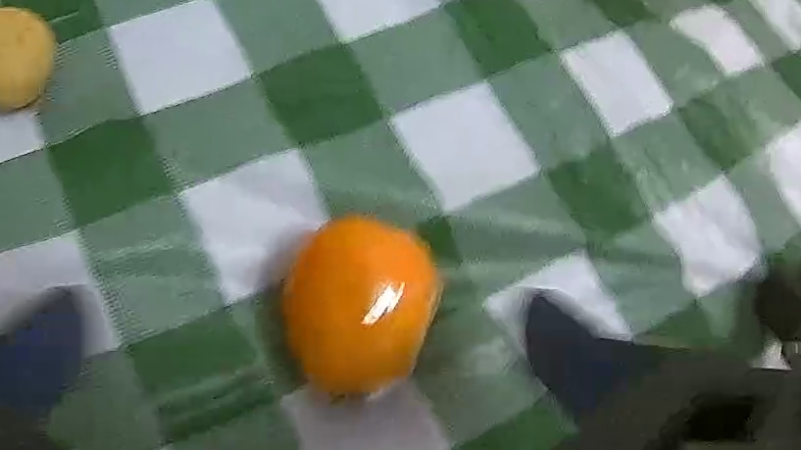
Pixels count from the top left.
For the large orange fruit located at (360, 306), the width is 3.5 cm.
The z-distance from the camera to the large orange fruit located at (360, 306) is 15.0 cm.
Straight-line distance, the yellow fruit located at (9, 58) to the large orange fruit located at (360, 306): 10.8 cm.
The camera sees the yellow fruit located at (9, 58) at a depth of 17.7 cm.
